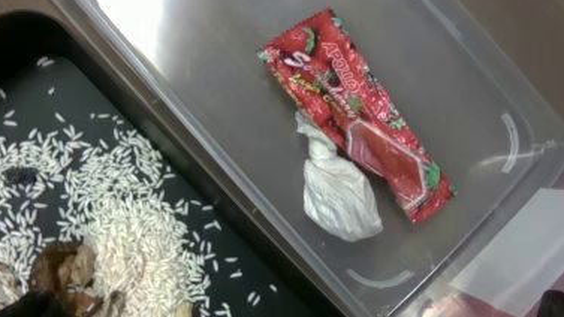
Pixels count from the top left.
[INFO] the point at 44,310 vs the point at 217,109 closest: the point at 44,310
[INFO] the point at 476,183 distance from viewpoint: 11.9 in
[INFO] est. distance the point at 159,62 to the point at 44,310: 8.4 in
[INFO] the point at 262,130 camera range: 11.3 in
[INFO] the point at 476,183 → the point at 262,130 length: 5.5 in
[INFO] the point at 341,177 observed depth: 10.3 in
